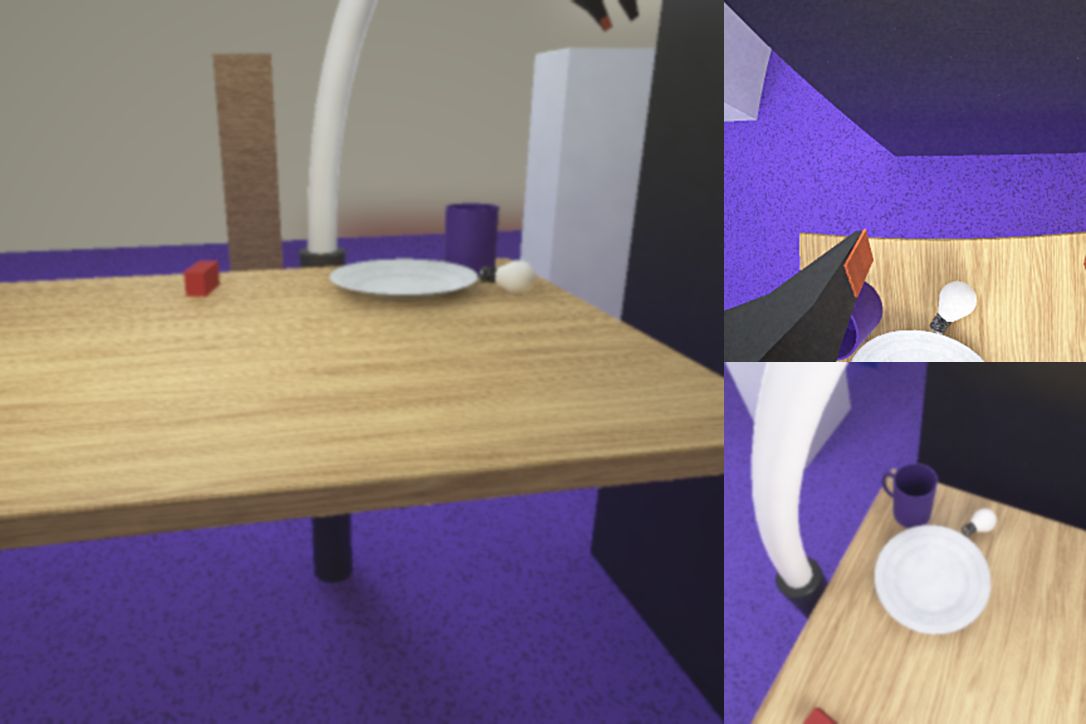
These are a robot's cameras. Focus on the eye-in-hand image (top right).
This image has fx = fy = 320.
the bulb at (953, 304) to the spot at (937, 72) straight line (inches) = 13.7
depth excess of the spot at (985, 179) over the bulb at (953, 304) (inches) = 30.1
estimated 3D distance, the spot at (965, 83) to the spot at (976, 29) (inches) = 6.8
